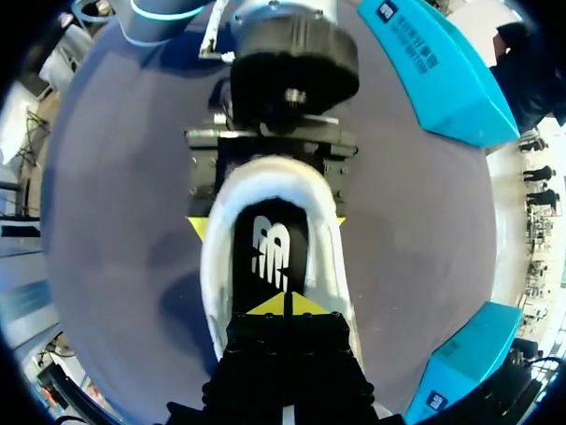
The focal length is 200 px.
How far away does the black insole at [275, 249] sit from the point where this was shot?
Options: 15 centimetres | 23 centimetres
15 centimetres

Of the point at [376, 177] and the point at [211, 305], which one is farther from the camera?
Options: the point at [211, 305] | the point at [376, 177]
the point at [376, 177]

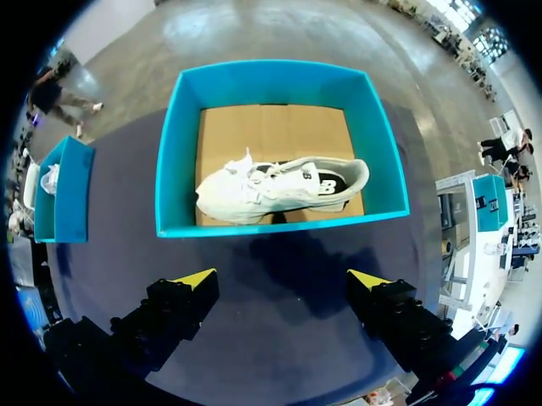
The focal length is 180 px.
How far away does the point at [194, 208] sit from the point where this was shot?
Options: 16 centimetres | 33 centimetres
33 centimetres

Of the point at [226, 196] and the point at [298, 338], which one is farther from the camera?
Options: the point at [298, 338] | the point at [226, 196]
the point at [298, 338]

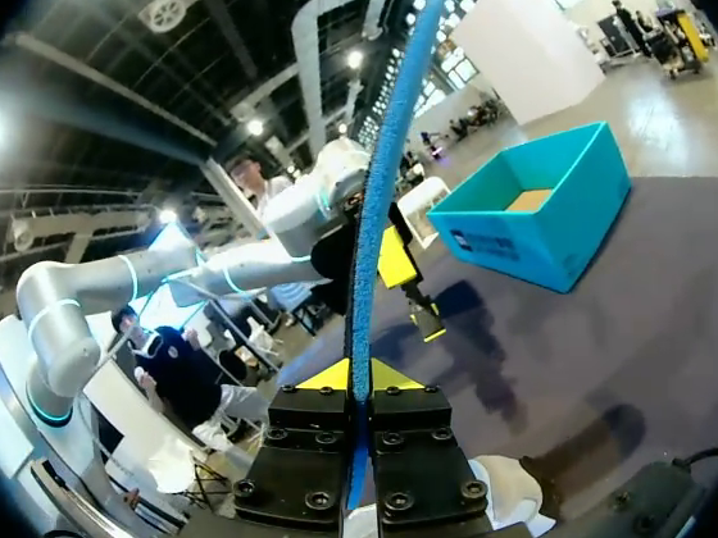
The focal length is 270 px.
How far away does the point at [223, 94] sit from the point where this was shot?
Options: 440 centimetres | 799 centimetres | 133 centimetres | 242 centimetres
440 centimetres

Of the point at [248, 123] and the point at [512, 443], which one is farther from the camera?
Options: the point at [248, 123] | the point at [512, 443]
the point at [248, 123]

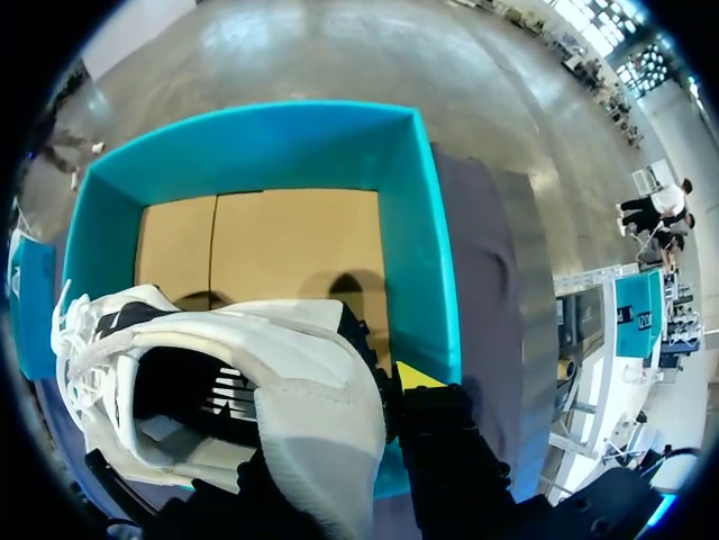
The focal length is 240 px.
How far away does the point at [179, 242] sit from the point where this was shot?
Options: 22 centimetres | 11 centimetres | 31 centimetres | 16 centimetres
22 centimetres

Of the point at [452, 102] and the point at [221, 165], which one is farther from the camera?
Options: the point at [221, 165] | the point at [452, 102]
the point at [452, 102]

